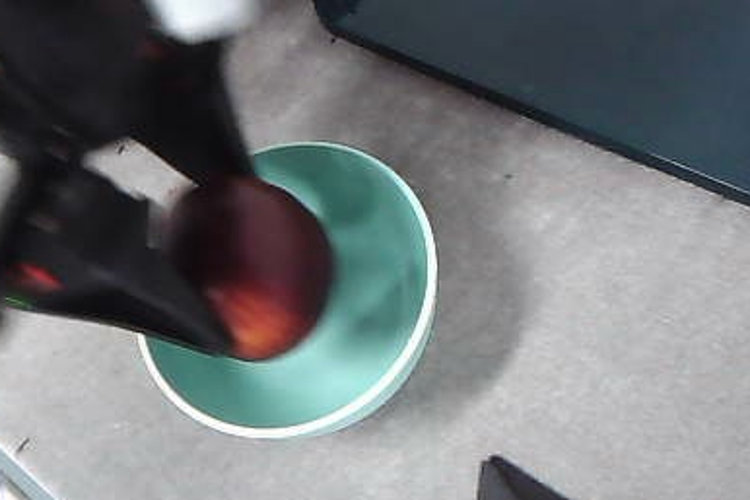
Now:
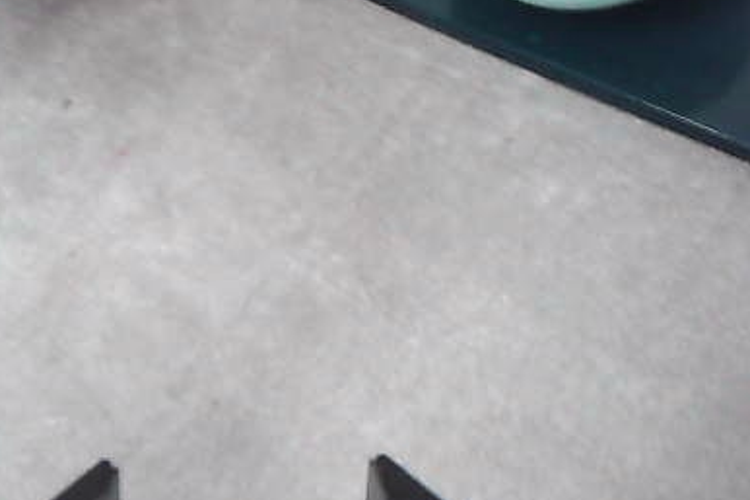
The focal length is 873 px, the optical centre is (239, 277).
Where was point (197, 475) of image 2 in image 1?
[245, 468]
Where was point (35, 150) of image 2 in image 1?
hidden
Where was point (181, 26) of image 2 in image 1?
hidden
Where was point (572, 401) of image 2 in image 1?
[566, 397]
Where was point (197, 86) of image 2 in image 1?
hidden
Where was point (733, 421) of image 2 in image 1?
[702, 409]
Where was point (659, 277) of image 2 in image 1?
[638, 290]
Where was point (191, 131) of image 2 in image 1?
hidden
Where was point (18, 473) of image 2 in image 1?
[88, 471]
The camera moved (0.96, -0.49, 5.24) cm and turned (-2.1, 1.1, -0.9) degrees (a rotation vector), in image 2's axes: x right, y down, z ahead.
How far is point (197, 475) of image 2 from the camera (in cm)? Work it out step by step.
Same point in image 1: (245, 468)
Lens distortion: small
With the camera's turn undone = (245, 468) rotated by (2.1, -1.1, 0.9) degrees = (226, 435)
Shift in y = 435 - 475 = -40 px
Pixels from centre = 435 - 277 = 158 px
Depth = (focal length * move down - pixels from centre * move ahead) / shift = (873 * (-0.49) - 158 * 5.24) / (-40) = (-427.77 - 827.92) / (-40) = -1255.69 / (-40) = 31.4 cm
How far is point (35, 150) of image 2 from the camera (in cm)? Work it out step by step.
Same point in image 1: hidden, so can't triangulate
Estimated depth ~ 39.6 cm
